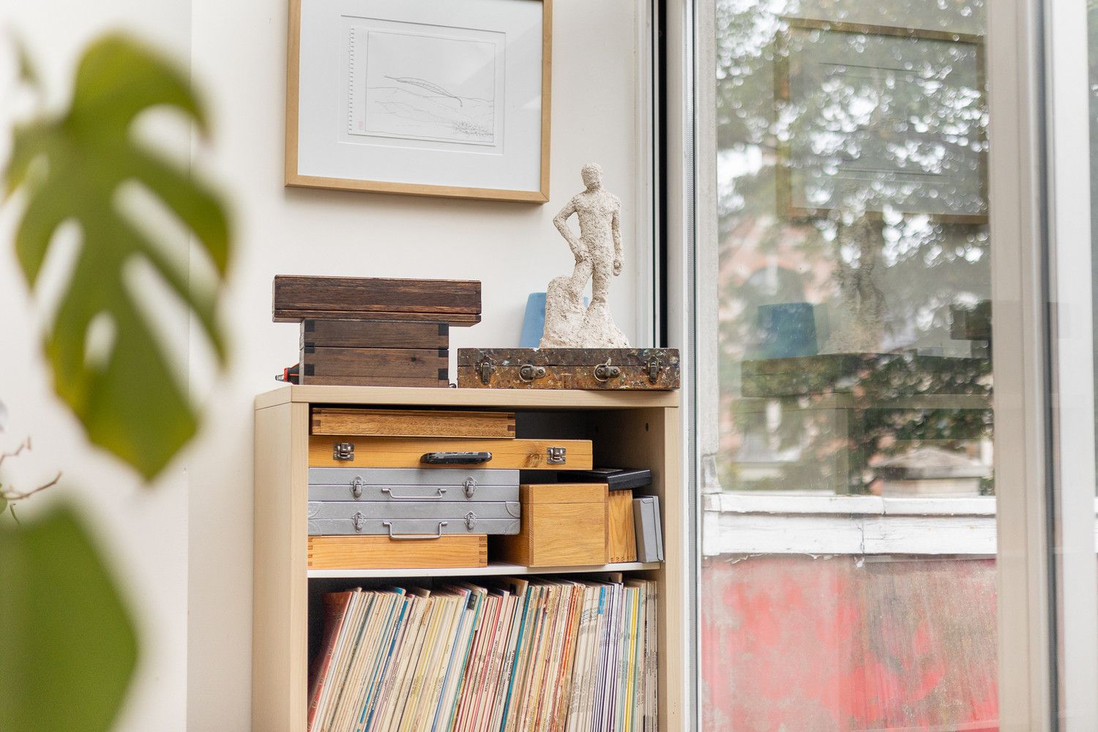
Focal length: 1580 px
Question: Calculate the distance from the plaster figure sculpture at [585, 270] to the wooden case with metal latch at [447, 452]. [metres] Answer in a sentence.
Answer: That's roughly 0.38 m.

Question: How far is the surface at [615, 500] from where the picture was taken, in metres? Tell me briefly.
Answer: 2.46 m, roughly.

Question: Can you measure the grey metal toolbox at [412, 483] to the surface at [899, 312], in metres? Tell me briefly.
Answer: 0.76 m or so.

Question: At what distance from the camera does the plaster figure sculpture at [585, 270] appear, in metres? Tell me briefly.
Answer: Maybe 2.52 m.

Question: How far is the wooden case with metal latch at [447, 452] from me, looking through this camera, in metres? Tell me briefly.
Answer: About 2.39 m.

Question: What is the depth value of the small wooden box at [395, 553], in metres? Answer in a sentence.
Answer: The camera is 2.36 m from the small wooden box at [395, 553].

